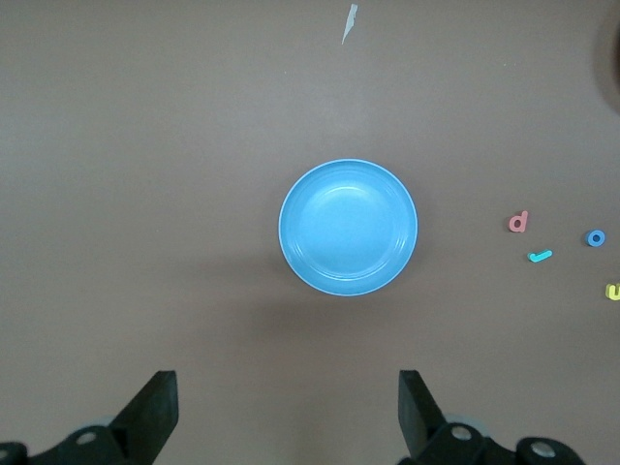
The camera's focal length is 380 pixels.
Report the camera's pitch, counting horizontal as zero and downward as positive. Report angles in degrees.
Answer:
82°
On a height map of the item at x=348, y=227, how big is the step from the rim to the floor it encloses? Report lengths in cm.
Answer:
2 cm
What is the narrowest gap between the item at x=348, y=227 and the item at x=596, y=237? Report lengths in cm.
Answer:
26 cm
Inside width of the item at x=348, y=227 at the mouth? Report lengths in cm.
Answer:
18 cm
